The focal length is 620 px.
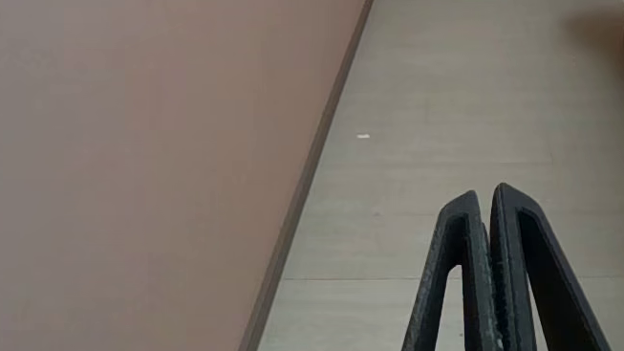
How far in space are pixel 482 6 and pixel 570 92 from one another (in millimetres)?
716

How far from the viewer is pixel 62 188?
0.609 meters

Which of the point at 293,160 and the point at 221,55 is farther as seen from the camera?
the point at 293,160

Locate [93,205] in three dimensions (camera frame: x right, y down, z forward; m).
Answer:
(-0.207, 0.031, 0.651)

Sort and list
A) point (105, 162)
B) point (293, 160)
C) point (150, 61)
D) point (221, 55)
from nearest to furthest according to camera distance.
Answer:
point (105, 162), point (150, 61), point (221, 55), point (293, 160)

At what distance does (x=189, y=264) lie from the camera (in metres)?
0.842

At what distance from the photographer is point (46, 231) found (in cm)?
58.2

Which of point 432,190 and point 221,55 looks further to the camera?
point 432,190

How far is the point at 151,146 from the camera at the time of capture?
0.767 meters

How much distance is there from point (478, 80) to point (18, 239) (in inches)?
55.22

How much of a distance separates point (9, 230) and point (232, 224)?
0.467 meters

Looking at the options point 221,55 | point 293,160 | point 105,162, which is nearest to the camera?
point 105,162

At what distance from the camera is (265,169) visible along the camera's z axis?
115.0 cm

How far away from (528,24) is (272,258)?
1.330 metres

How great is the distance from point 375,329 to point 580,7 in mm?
1581

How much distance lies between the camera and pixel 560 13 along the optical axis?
2051mm

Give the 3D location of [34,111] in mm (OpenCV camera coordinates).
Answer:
(-227, -51, 580)

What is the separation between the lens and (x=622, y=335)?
2.996ft

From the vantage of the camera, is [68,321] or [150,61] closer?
[68,321]

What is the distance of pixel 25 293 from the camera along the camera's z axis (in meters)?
0.552

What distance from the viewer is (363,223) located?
1270 mm

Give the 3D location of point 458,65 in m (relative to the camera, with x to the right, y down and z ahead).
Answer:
(0.433, -0.323, 1.818)

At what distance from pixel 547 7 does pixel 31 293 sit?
199.8 centimetres
